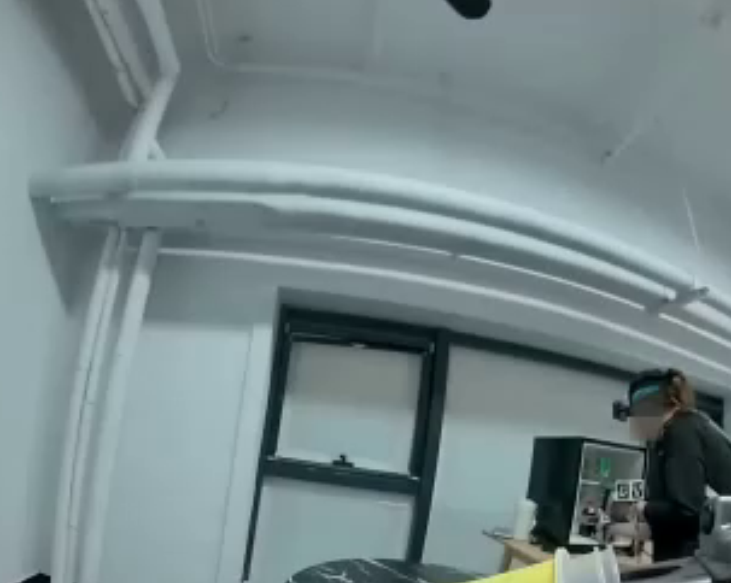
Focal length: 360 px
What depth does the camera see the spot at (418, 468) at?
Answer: 1875mm.
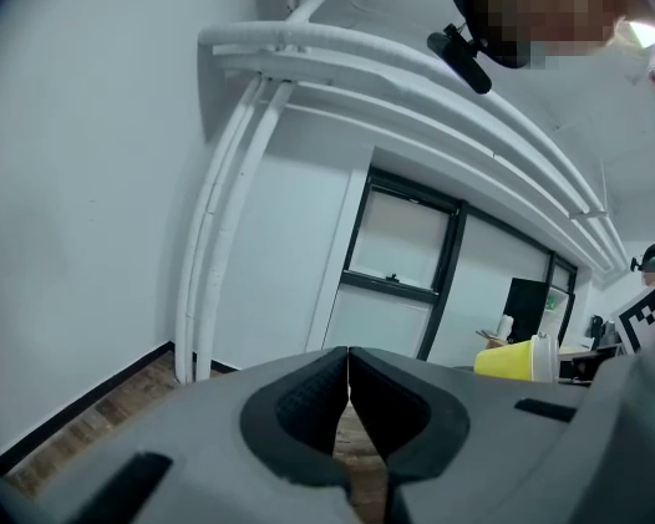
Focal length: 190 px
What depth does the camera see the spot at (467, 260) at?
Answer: 1452mm.
